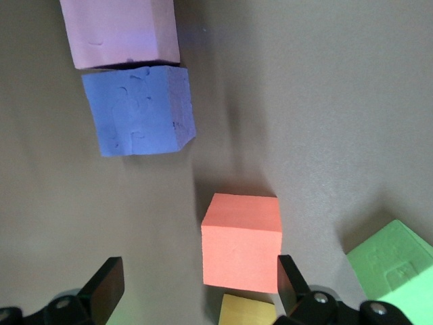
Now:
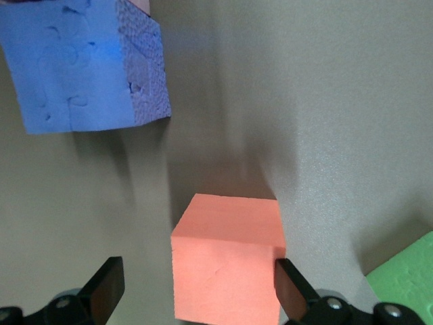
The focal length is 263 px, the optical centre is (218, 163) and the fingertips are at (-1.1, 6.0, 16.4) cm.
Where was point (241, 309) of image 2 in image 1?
[251, 276]
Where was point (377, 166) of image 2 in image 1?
[353, 171]
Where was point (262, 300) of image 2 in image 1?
[265, 270]
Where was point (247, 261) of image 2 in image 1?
[255, 242]
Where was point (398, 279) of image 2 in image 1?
[368, 255]
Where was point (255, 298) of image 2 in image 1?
[261, 268]
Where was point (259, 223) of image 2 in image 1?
[263, 215]
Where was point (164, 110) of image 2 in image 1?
[191, 133]
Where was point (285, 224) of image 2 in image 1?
[283, 215]
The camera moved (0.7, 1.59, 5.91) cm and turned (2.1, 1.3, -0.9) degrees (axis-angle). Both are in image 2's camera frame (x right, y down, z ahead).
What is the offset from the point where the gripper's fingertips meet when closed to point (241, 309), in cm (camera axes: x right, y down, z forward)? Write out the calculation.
Same point in image 1: (251, 276)
Lens distortion: small
Corrected for the turn = (251, 276) rotated by (-2.1, -1.3, 0.9) degrees = (244, 288)
Shift in y = 288 - 309 = -21 px
Pixels from centre = 288 - 163 = 125 px
Depth = (focal length · move down - pixels from centre · move ahead) / shift = (263 · 1.59 - 125 · 5.91) / (-21) = (418.17 - 738.75) / (-21) = -320.58 / (-21) = 15.3 cm
Right of the camera = (x - centre x) · depth / focal length = (241 - 218) · 15.3 / 263 = 1.3 cm
Down from the camera = (y - centre y) · depth / focal length = (309 - 163) · 15.3 / 263 = 8.5 cm
Offset = (right, down, depth) - fingertips = (1.3, 8.5, 15.3) - (-1.1, 6.0, 16.4) = (2.4, 2.5, -1.1) cm
Would closing now pinch that exact spot? no
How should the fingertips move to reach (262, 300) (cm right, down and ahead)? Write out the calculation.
Same point in image 1: (265, 270)
Lens distortion: small, but there's too little parallax to triangulate reliably
Depth by eye ≈ 14.4 cm
Right of the camera = (x - centre x) · depth / focal length = (262 - 218) · 14.4 / 263 = 2.4 cm
Down from the camera = (y - centre y) · depth / focal length = (300 - 163) · 14.4 / 263 = 7.5 cm
Offset = (right, down, depth) - fingertips = (2.4, 7.5, 14.4) - (-1.1, 6.0, 16.4) = (3.5, 1.5, -2.0) cm
Would closing now pinch that exact spot? maybe
